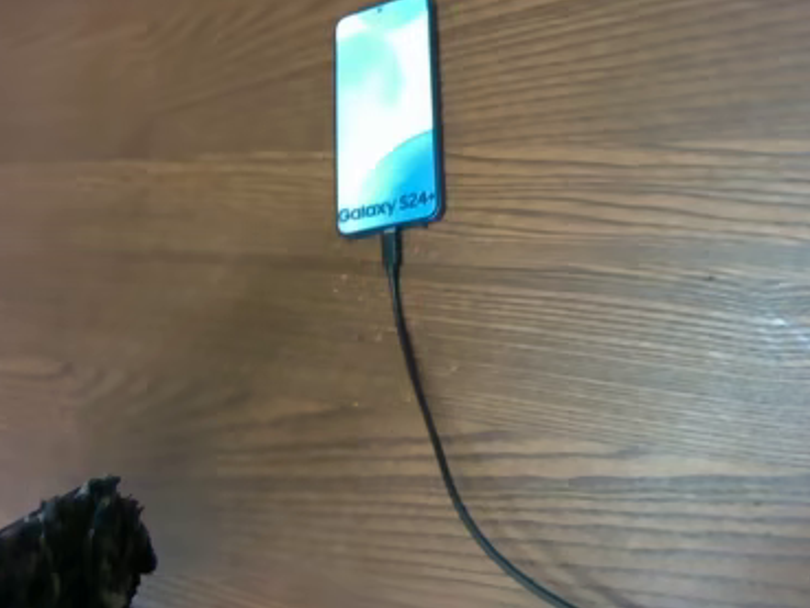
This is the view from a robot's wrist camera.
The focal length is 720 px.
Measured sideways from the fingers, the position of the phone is 2.7 inches left.
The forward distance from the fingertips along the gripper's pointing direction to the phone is 15.9 inches.
